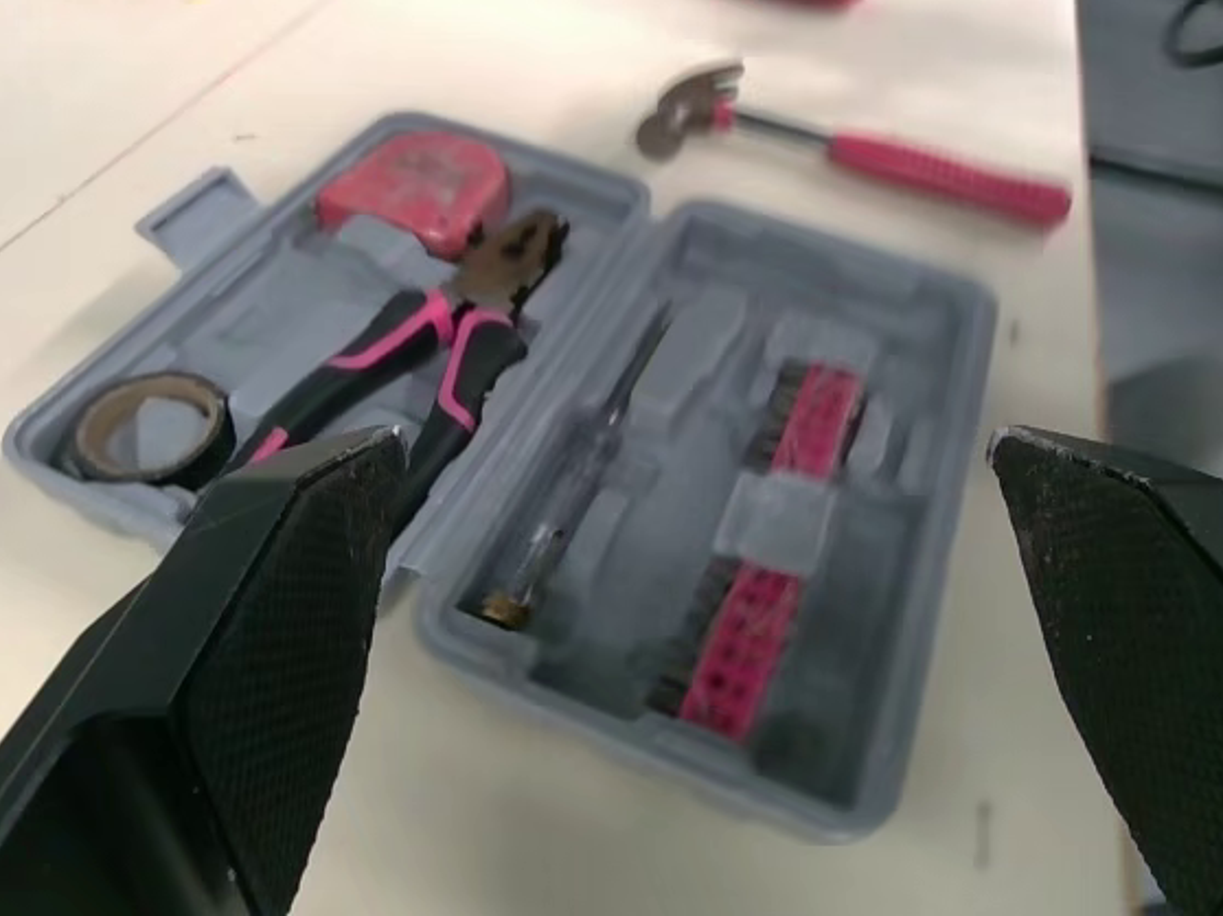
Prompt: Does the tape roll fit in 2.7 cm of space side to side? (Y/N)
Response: N

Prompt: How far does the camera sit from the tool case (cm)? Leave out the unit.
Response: 30.7

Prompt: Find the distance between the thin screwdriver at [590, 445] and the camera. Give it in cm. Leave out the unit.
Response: 25.4

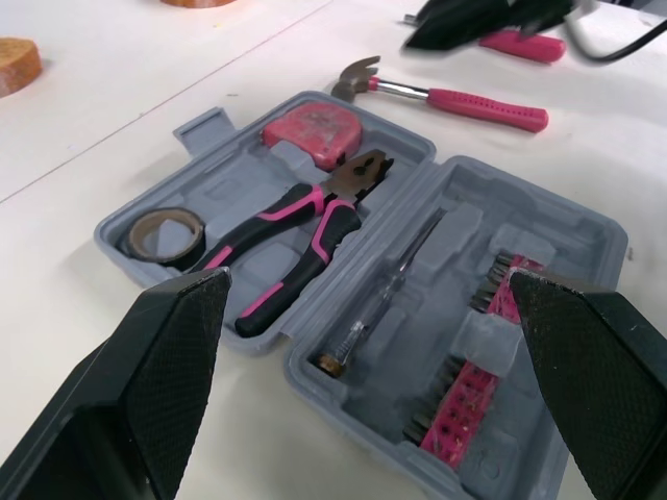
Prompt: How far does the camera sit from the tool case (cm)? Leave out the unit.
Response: 26.2

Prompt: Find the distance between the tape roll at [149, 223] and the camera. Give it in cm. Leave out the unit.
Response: 24.0

